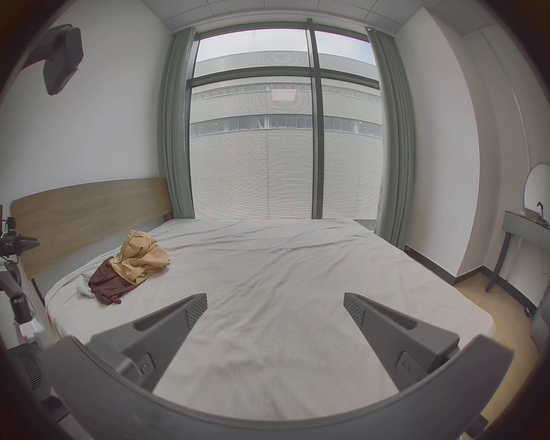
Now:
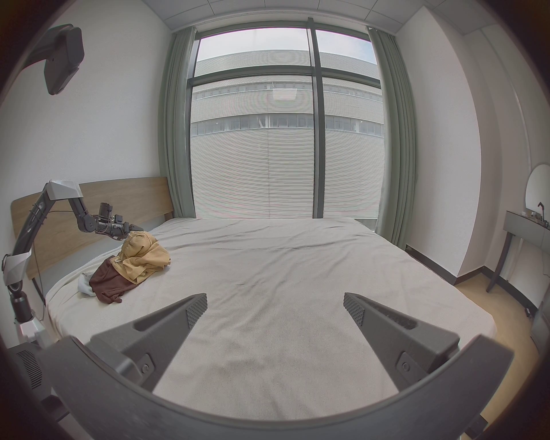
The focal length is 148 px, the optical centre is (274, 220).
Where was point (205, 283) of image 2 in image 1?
[204, 284]
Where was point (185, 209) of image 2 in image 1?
[184, 210]
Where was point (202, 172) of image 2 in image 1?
[201, 173]
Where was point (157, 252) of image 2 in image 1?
[157, 253]
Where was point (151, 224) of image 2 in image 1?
[151, 225]
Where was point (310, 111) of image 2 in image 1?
[309, 112]
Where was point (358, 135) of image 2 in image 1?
[357, 136]
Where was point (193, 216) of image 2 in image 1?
[192, 216]
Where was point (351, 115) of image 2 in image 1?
[350, 116]
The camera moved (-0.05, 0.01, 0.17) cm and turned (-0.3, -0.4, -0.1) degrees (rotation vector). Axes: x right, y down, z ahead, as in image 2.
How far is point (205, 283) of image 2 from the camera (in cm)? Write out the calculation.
Same point in image 1: (204, 284)
Lens distortion: too large to triangulate
Depth ≈ 52.9 cm
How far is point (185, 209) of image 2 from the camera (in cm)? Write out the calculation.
Same point in image 1: (184, 210)
Lens distortion: too large to triangulate
Depth ≈ 149.2 cm
